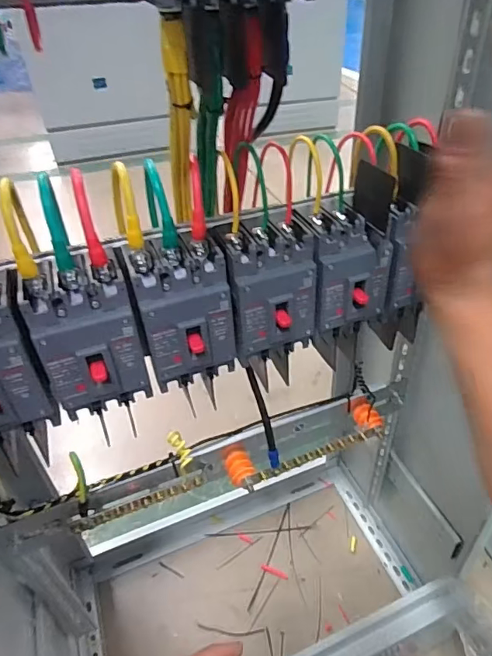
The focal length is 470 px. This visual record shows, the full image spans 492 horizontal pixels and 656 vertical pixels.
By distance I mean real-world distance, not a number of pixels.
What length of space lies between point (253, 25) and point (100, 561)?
93.5 cm

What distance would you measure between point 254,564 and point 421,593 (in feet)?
1.114

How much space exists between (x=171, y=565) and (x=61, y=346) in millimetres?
721

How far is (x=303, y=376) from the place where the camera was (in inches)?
49.36

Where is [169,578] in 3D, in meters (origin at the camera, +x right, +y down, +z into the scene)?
(-0.145, 0.478, 0.917)

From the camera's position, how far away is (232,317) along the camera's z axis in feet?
1.365

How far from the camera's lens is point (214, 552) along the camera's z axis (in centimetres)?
95.5

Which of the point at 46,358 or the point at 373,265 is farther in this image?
the point at 373,265

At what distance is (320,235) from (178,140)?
14.0cm

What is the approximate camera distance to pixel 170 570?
36.56 inches

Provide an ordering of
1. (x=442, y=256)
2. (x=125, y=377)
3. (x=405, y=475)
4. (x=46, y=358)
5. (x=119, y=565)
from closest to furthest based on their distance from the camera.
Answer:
(x=442, y=256) → (x=46, y=358) → (x=125, y=377) → (x=405, y=475) → (x=119, y=565)

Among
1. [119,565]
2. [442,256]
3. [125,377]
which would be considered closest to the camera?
[442,256]

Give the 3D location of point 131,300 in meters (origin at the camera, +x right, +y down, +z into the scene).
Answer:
(-0.090, -0.022, 0.380)

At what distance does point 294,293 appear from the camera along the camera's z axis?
0.423 meters

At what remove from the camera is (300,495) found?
3.369 ft

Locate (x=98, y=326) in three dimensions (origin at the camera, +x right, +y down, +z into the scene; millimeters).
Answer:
(-114, -1, 376)

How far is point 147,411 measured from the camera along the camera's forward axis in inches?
45.51

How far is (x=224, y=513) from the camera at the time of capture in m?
1.015

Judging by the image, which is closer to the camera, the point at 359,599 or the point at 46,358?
the point at 46,358

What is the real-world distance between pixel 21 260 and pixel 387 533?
0.870 metres

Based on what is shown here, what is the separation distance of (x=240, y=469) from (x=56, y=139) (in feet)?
7.755

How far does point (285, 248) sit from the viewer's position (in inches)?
16.27

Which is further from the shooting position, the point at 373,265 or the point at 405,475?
the point at 405,475
